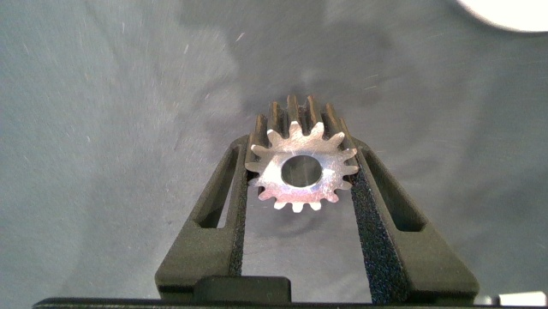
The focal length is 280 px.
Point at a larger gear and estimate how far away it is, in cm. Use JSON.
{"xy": [305, 145], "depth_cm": 10.1}
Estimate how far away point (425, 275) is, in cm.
6.5
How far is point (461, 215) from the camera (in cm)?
18.9
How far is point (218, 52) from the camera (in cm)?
12.3
